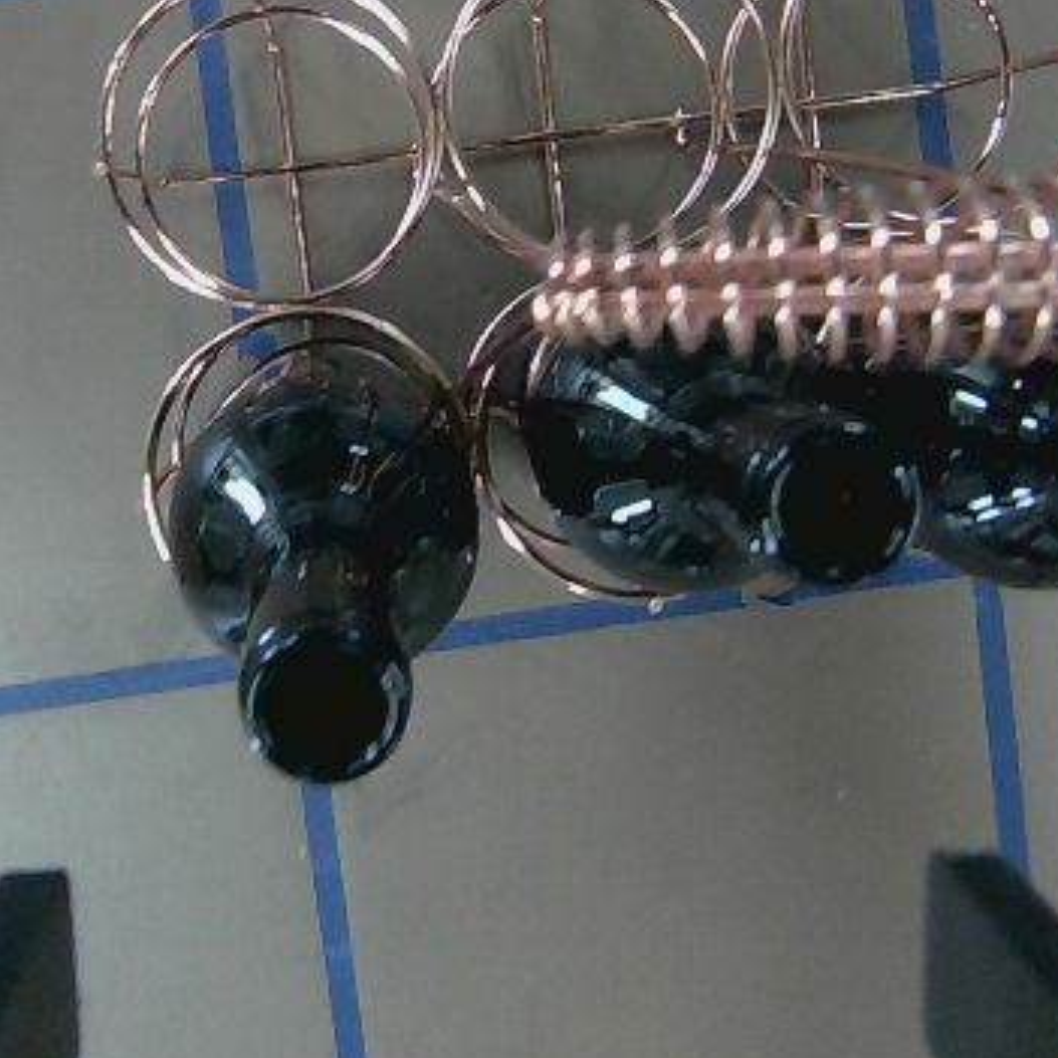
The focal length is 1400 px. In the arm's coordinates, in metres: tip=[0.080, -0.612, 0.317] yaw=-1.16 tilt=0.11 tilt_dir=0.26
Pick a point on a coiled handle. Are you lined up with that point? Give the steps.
Coiled handle: at (923, 278)
Going straight down, the gripper lands at: (432, 635)
Error right in the image ~ 0.048 m
Error up in the image ~ 0.067 m
Image right, in the arm's axes = (cos(yaw), sin(yaw)) = (cos(-1.16), sin(-1.16)) = (0.399, -0.917)
Image up, in the arm's axes = (-sin(yaw), cos(yaw)) = (0.917, 0.399)
Move = error right * image right + error up * image up = 0.048 * (0.399, -0.917) + 0.067 * (0.917, 0.399) = (0.081, -0.017) m
New position = tip + move = (0.080, -0.612) + (0.081, -0.017) = (0.161, -0.629) m
Length of the move = sqrt(0.081**2 + (-0.017)**2) = 0.083 m
Lined up (within 0.02 m)? 0.083 >= 0.02, so no
